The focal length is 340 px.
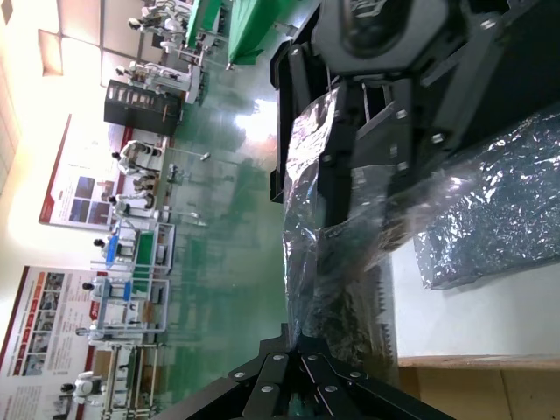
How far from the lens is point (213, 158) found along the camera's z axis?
522.3 centimetres

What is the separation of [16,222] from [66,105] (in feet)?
9.096

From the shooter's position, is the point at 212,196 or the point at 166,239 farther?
the point at 166,239

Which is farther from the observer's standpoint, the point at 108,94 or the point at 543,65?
the point at 108,94

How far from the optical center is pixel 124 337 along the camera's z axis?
6075mm

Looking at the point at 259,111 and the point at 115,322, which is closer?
the point at 259,111

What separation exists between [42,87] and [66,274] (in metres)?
4.104

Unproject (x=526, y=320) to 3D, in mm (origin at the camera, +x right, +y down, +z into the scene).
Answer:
(264, 119, 360)

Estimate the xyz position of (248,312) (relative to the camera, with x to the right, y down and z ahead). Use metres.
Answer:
(-0.273, 0.962, 3.165)

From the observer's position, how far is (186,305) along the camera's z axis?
5230 millimetres

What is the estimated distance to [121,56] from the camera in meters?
7.187

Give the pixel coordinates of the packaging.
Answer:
(306, 175)

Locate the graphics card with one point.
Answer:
[343,302]

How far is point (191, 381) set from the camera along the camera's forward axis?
14.309 feet

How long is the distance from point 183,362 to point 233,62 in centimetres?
438.2

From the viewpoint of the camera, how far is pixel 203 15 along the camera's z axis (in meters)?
4.746

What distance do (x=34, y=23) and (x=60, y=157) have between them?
2556 millimetres

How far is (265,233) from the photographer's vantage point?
3.099 meters

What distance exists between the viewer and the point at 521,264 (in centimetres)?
35.4
